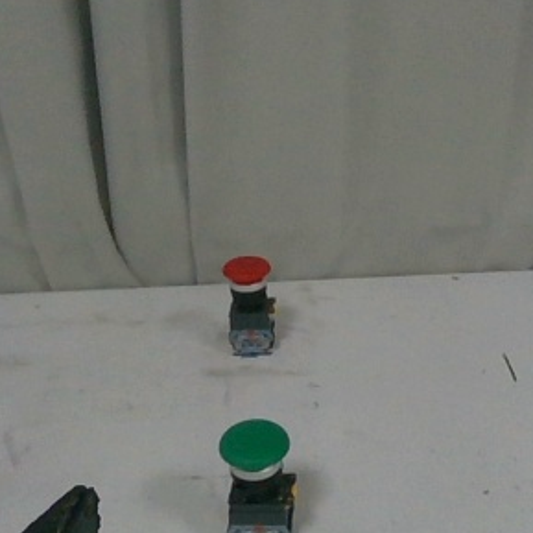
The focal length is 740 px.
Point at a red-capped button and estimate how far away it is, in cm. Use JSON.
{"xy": [242, 270], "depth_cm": 57.6}
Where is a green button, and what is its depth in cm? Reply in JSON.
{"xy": [255, 445], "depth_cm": 39.3}
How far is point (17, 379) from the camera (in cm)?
58.8
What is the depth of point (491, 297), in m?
0.677
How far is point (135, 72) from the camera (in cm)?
57.7
